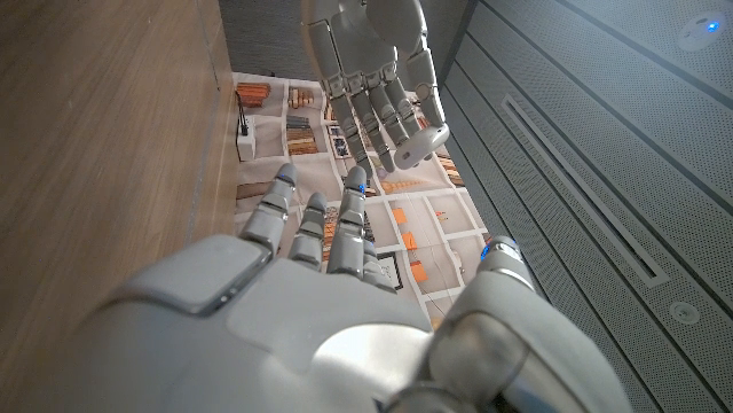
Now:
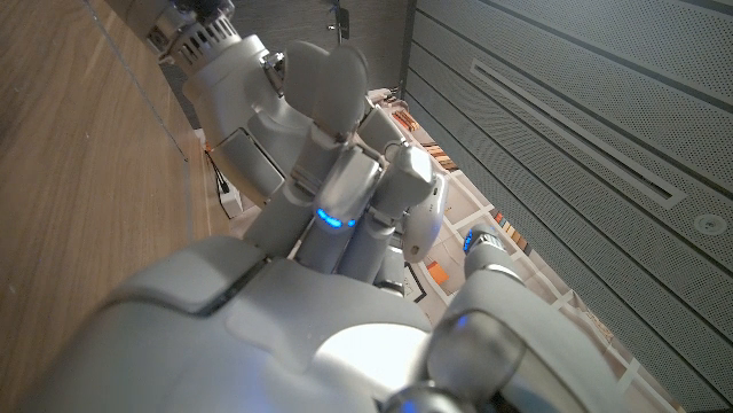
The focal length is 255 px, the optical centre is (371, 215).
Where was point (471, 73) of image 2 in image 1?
[501, 107]
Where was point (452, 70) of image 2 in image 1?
[485, 99]
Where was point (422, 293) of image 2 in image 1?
[399, 284]
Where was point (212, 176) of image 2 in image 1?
[235, 116]
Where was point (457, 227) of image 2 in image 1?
[449, 238]
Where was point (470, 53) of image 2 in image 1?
[505, 88]
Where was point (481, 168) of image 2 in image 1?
[486, 198]
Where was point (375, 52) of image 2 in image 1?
hidden
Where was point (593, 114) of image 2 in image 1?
[604, 178]
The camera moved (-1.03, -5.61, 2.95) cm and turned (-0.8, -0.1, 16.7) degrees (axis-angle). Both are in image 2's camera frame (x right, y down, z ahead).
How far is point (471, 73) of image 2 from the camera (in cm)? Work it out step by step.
Match in image 1: (501, 107)
Lens distortion: small, but non-square pixels can throw off triangulation
Depth by eye: about 165.7 cm
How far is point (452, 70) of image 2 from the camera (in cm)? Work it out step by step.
Match in image 1: (485, 99)
Lens distortion: small, but non-square pixels can throw off triangulation
Depth by eye: about 179.8 cm
